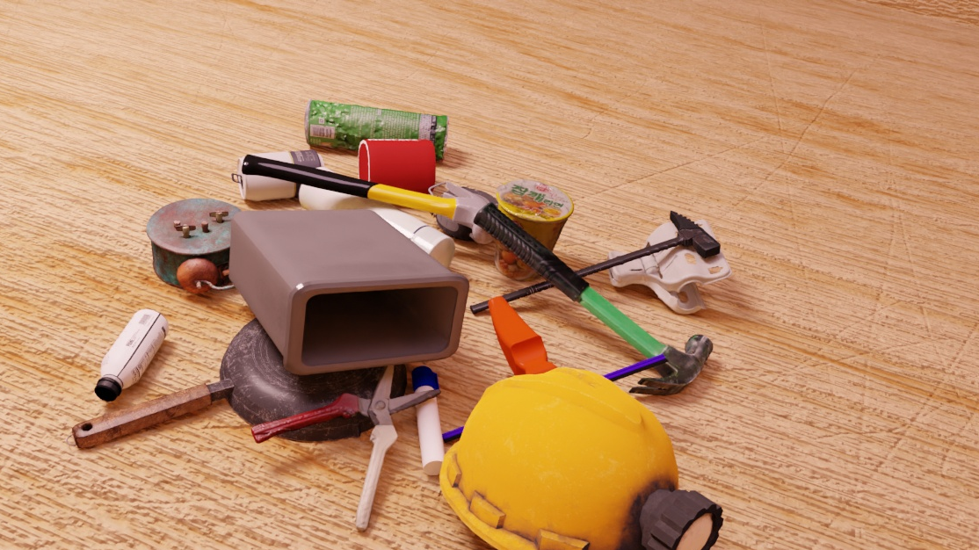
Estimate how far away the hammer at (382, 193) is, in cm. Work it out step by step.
Edges: (240, 163), (491, 236)
Real size across the view ≈ 33.5 cm
Apparent size = √((491 − 240)² + (236 − 163)²) = 261 px
Focal length ≈ 810 px
Distance = focal length × real size ÷ apparent size = 810 × 33.5 ÷ 261 = 104.0 cm
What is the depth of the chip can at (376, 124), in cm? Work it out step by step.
Edges: (304, 122), (447, 139)
Real size across the view ≈ 22.5 cm
Apparent size = √((447 − 304)² + (139 − 122)²) = 144 px
Distance = focal length × real size ÷ apparent size = 810 × 22.5 ÷ 144 = 126.6 cm
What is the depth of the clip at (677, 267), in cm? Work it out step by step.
Edges: (613, 267), (695, 312)
Real size across the view ≈ 12.4 cm
Apparent size = √((695 − 613)² + (312 − 267)²) = 94 px
Distance = focal length × real size ÷ apparent size = 810 × 12.4 ÷ 94 = 106.9 cm
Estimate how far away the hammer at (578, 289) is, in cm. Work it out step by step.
Edges: (498, 240), (715, 240)
Real size across the view ≈ 25.7 cm
Apparent size = 715 − 498 = 217 px
Distance = focal length × real size ÷ apparent size = 810 × 25.7 ÷ 217 = 95.9 cm
